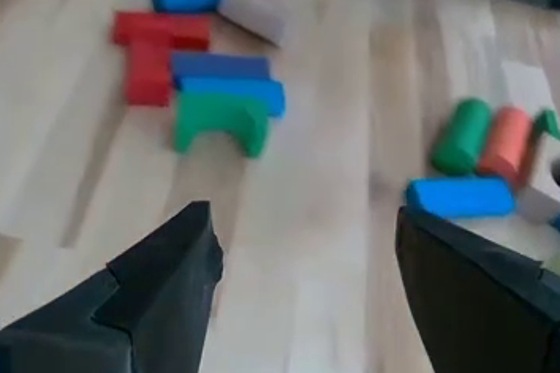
> Tool tip moves 10 cm along its heading. Still short of the orange-red block @ <505, 147> afterwards?
Yes.
> Are my fingertips within 40 cm of the green cylinder @ <456, 150>?
Yes.
> Could you work out how far sideways the hand needs to shift to line up with the orange-red block @ <505, 147>?
16.4 cm to the right.
